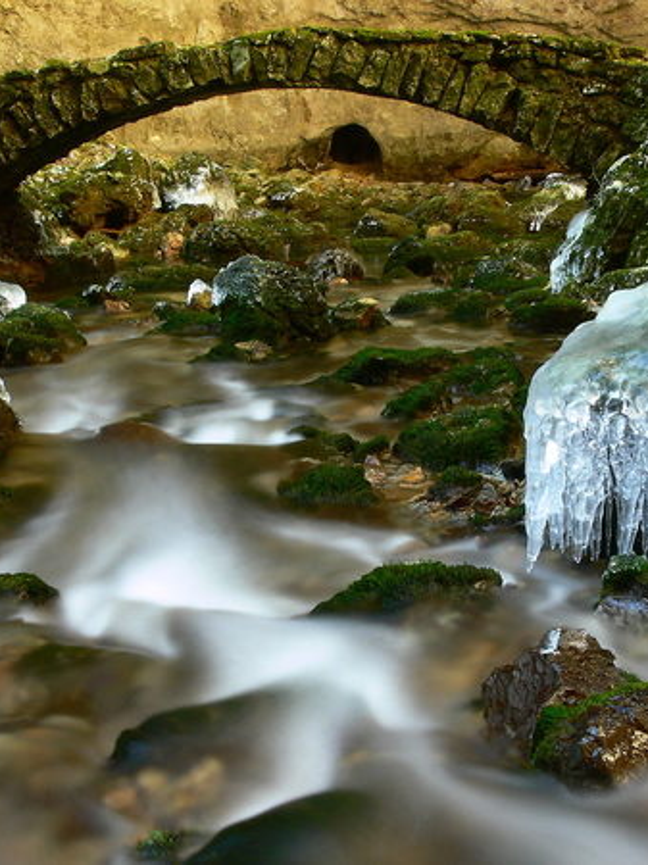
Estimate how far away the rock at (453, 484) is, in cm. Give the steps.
Edges: (432, 482), (486, 481)
Physical span ≈ 23.6 cm
Span in pixels = √((486 − 432)² + (482 − 481)²) = 54 px
Focal length ≈ 1170 px
Depth = focal length × physical span ÷ span in pixels = 1170 × 23.6 ÷ 54 = 511.3 cm
